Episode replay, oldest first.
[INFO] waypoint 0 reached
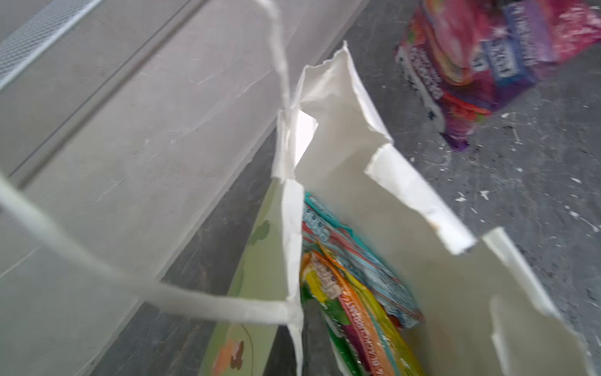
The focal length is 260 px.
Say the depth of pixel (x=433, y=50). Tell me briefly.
21.9 centimetres, roughly.

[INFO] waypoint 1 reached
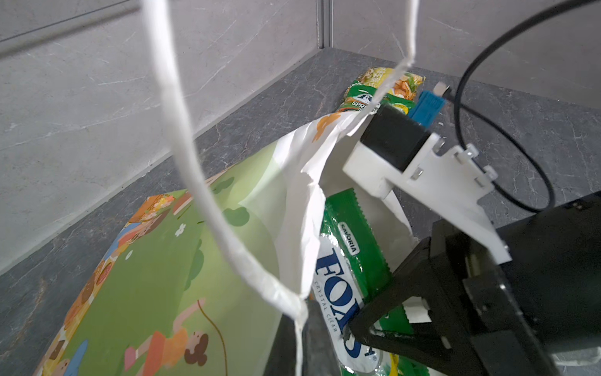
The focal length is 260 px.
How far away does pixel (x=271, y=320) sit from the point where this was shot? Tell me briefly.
Approximately 11.3 centimetres.

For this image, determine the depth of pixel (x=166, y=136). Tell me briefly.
I'd say 50.2 centimetres.

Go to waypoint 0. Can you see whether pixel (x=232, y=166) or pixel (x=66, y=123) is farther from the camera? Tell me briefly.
Pixel (x=232, y=166) is more distant.

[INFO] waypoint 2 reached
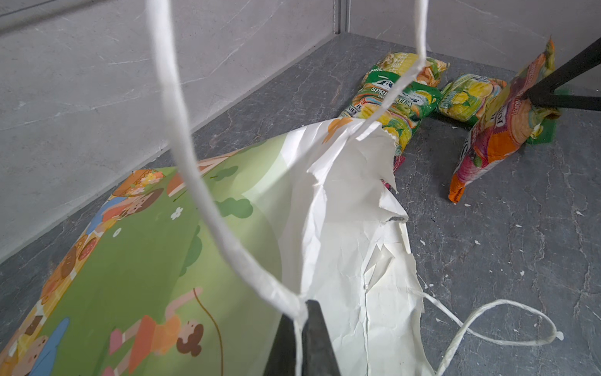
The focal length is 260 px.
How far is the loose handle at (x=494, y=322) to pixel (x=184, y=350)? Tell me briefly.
Around 28.5 centimetres.

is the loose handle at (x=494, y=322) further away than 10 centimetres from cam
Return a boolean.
true

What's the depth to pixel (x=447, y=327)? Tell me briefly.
That's 26.1 centimetres.

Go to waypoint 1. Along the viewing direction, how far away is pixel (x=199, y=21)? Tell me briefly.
Approximately 46.7 centimetres.

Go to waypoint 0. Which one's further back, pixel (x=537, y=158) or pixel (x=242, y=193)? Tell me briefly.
Pixel (x=242, y=193), it's more distant.

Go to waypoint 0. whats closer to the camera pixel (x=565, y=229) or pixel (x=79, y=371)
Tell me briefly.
Pixel (x=565, y=229) is closest.

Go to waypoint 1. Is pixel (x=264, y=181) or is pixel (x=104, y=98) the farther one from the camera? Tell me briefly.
Looks like pixel (x=104, y=98).

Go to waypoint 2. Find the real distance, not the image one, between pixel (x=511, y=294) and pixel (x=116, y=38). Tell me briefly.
Around 58.0 centimetres, point to point.

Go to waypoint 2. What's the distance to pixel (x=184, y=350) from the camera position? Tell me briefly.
The camera is 12.0 centimetres from pixel (x=184, y=350).

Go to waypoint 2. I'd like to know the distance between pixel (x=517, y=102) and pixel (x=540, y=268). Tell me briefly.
Close to 17.2 centimetres.

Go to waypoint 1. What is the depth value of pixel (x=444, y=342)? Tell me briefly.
Roughly 14.5 centimetres from the viewpoint.

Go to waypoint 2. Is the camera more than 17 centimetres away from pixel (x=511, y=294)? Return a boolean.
true

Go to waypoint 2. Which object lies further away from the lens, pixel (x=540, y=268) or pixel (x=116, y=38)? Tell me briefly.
I'd go with pixel (x=116, y=38).

